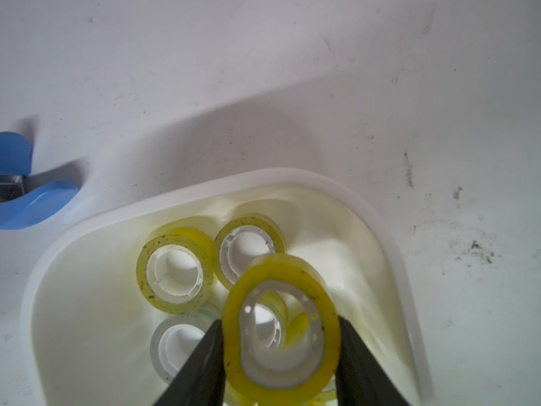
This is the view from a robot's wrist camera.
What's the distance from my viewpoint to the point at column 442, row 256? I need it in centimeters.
14.5 cm
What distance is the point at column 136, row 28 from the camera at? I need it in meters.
0.157 m
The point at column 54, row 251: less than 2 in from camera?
Nope
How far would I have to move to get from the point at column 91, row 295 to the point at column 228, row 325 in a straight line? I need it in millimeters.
94 mm
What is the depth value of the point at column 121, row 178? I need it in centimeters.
16.4 cm
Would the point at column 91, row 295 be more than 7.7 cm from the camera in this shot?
Yep
